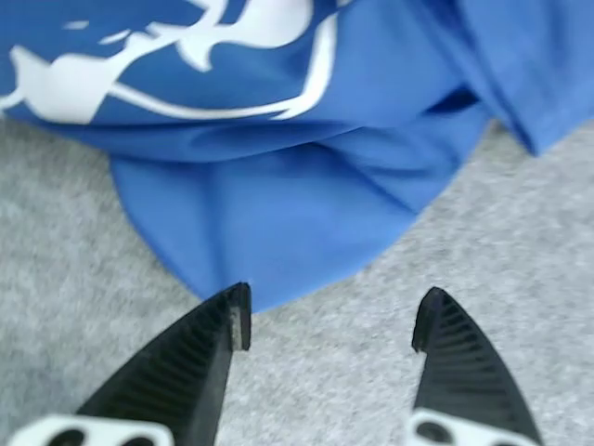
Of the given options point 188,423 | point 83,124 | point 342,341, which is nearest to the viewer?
point 188,423

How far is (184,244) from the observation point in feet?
0.56

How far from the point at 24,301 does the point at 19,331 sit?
0.01 m

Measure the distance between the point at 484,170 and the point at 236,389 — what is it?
0.15 m

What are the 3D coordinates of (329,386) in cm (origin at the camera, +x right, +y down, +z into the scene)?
(1.2, 7.6, 19.6)

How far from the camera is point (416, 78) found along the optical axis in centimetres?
16.4

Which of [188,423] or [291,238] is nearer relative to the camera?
[188,423]

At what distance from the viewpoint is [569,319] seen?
0.20 m

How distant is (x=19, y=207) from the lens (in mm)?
161

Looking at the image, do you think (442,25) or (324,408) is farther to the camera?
(324,408)

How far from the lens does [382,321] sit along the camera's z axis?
192 mm

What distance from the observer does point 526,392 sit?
8.30 inches

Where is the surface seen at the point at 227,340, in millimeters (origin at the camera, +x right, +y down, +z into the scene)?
(-20, 31, 109)

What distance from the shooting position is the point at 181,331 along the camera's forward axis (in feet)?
0.34

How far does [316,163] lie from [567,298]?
0.455ft

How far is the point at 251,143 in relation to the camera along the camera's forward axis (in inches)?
6.18

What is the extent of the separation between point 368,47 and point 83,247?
0.443ft

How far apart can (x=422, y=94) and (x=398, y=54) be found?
18 millimetres

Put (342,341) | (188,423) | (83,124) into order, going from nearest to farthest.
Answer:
1. (188,423)
2. (83,124)
3. (342,341)

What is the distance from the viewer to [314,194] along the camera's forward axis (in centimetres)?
17.3

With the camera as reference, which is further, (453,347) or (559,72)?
(559,72)

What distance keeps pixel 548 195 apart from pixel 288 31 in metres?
0.13

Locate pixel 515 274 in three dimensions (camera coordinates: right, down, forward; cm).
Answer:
(9.8, 2.4, 19.5)
